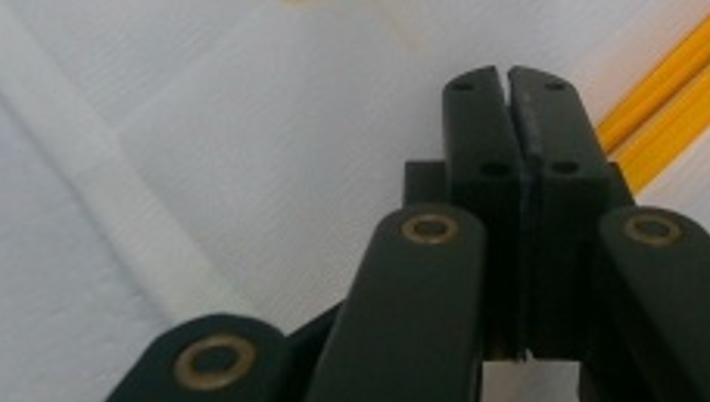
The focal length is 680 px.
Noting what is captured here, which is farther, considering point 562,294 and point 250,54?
point 250,54

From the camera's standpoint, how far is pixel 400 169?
0.121 metres

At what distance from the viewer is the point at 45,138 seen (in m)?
0.134

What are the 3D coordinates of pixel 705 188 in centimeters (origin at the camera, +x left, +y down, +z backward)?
(-6.2, -0.2, -11.3)

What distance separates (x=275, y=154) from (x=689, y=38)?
79 millimetres

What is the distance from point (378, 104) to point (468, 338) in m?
0.071

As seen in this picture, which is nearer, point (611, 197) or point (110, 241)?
point (611, 197)

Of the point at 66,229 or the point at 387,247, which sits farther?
the point at 66,229

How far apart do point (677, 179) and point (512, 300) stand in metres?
0.051

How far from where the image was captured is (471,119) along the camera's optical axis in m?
0.090

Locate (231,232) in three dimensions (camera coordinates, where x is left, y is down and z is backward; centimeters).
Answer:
(2.1, 0.5, -12.2)

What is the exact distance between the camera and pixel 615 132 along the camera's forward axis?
0.378 feet

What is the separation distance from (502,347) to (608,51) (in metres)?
0.065

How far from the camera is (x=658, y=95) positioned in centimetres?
11.6

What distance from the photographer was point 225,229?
0.400 feet

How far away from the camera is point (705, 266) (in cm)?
6.4

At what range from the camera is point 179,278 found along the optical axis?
0.406 ft

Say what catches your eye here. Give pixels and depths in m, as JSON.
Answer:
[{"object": "cloth", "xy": [266, 82], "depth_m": 0.125}]
